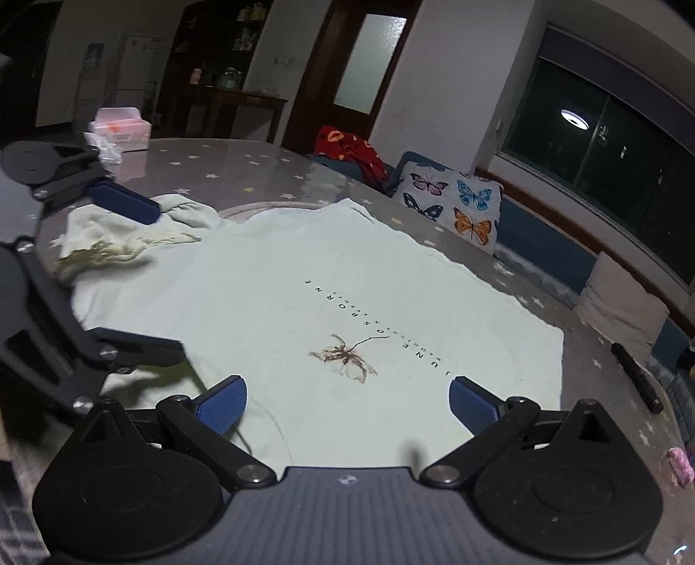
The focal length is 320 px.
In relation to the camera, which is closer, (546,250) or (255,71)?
(546,250)

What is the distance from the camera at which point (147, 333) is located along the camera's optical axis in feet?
0.56

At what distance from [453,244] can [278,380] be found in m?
0.42

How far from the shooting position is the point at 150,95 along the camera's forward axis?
3394 mm

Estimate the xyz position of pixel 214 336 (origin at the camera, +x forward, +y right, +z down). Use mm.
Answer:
(192, -84, 22)

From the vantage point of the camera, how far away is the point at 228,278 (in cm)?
24.7

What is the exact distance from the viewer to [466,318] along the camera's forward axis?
315 millimetres

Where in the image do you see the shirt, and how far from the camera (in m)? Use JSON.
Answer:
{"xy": [303, 270], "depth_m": 0.295}

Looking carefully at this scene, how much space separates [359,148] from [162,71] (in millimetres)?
4150

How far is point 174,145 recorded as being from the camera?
0.52 m

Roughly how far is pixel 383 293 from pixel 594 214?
2.46 metres

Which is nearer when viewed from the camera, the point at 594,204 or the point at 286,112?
the point at 594,204

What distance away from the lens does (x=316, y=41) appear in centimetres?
212.3

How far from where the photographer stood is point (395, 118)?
204.7 centimetres

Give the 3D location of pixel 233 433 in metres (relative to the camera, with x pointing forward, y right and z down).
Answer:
(0.144, -0.056, 0.066)

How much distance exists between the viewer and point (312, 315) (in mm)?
244

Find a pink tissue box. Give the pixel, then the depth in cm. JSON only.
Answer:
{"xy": [120, 134], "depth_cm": 43.0}

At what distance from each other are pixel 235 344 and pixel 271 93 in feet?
10.48
